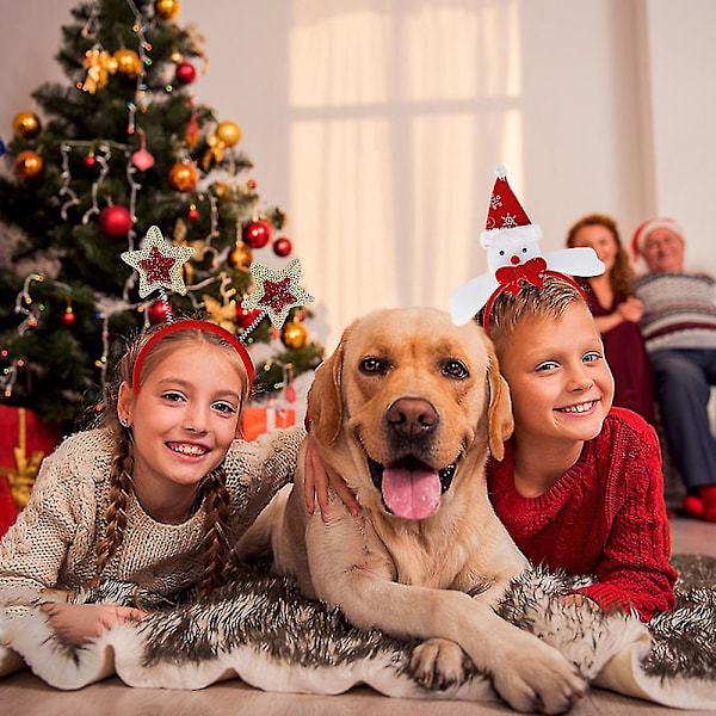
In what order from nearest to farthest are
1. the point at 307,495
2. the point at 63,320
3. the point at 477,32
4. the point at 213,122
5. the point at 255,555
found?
the point at 307,495 → the point at 255,555 → the point at 63,320 → the point at 213,122 → the point at 477,32

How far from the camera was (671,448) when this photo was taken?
4.20 m

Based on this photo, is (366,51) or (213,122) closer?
(213,122)

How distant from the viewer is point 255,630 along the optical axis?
1.36m

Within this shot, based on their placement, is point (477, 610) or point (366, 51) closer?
point (477, 610)

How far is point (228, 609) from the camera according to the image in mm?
1479

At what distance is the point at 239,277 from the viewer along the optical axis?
3.68 meters

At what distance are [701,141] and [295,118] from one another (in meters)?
2.93

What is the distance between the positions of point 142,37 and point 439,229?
257cm

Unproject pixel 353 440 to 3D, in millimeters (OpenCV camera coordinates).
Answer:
(-9, 173, 1519)

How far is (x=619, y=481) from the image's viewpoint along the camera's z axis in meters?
1.64

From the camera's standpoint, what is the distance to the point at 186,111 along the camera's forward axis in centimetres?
374

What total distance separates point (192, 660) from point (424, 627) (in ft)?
1.32

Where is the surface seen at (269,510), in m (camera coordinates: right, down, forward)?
(-0.26, 0.45, 2.14)

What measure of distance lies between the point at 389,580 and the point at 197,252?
8.44 ft

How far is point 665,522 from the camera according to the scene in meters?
1.65

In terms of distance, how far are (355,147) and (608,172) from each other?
74.9 inches

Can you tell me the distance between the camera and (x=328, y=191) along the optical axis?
18.2 ft

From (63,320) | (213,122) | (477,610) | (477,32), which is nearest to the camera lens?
(477,610)

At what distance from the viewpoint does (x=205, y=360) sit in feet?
5.60

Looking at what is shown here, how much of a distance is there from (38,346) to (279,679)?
8.32 ft

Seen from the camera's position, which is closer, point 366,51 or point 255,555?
point 255,555

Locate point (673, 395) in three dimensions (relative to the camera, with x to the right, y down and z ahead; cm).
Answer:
(182, 22, 419)
